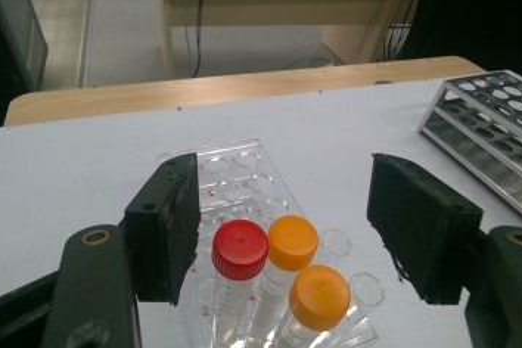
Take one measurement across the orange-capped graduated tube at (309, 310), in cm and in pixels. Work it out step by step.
Real span: about 1.8 cm
Opposite edges: (289, 303), (339, 320)
Apparent span = sqrt((339 - 289)^2 + (320 - 303)^2) = 53 px
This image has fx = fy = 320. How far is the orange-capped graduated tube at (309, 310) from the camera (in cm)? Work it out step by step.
Distance = focal length * real span / apparent span = 320 * 1.8 / 53 = 10.9 cm
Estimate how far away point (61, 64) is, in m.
1.753
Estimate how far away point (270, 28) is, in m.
2.351
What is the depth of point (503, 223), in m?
0.309
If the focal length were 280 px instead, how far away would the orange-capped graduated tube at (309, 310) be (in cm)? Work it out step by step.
Distance = focal length * real span / apparent span = 280 * 1.8 / 53 = 9.5 cm
